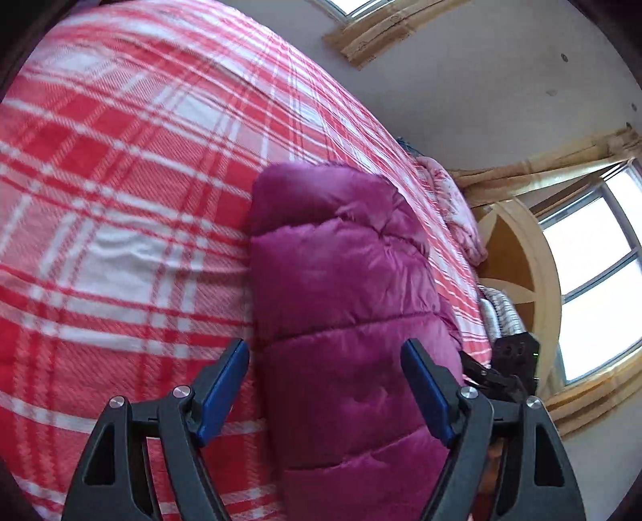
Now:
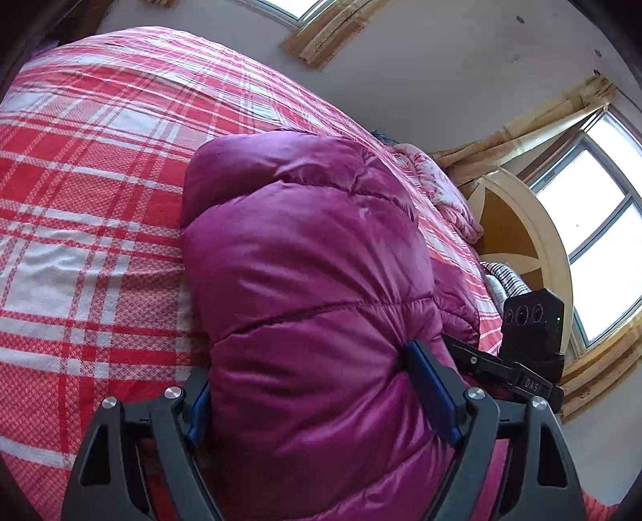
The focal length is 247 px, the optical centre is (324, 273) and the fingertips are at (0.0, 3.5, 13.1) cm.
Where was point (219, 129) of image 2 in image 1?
[272, 132]
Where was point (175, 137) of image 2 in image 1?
[236, 136]
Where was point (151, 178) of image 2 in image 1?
[218, 178]
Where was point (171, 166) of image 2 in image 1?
[234, 168]
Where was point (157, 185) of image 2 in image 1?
[223, 186]
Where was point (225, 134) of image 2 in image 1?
[278, 139]
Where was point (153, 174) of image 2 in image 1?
[219, 174]
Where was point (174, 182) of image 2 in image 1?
[239, 186]
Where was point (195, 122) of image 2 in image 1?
[252, 121]
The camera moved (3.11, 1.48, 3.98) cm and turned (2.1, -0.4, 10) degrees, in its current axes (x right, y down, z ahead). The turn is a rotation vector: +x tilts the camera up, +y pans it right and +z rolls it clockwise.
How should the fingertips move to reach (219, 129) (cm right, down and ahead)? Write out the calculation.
Match in image 1: (272, 132)
Lens distortion: too large to triangulate
Depth ≈ 22.7 cm
Right of the camera ≈ -12.0 cm
Down from the camera ≈ -16.5 cm
From the fingertips = (right, down, depth) - fingertips = (-12.0, -16.5, 22.7) - (0.0, 3.5, 13.1) = (-12.0, -20.0, 9.6) cm
Would the fingertips close on that exact spot? no
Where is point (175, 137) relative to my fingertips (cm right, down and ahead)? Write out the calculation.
Match in image 1: (236, 136)
Lens distortion: too large to triangulate
Depth ≈ 17.1 cm
Right of the camera ≈ -13.9 cm
Down from the camera ≈ -12.6 cm
From the fingertips = (right, down, depth) - fingertips = (-13.9, -12.6, 17.1) - (0.0, 3.5, 13.1) = (-13.9, -16.1, 4.0) cm
Would the fingertips close on that exact spot? no
